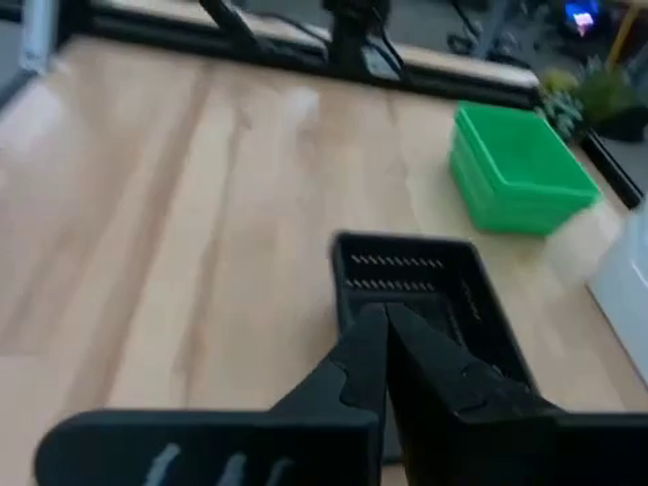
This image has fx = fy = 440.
What margin of depth does the point at 483,218 have over the point at 54,342? Reply in plain English.
Answer:
By about 14 cm.
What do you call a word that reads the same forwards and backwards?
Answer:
A word that reads the same in both directions is called a palindrome.
Find out if the black basket @ 427,292 is farther than 21 cm from the camera
Answer:
yes
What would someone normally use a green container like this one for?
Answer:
It is normally used for holding or carrying small items.
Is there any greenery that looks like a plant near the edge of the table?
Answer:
Yes, there is something that looks like a leafy plant near the far right corner.
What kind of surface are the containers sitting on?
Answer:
A light wooden tabletop
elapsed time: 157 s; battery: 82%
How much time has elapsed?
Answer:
The elapsed time is 157 seconds.
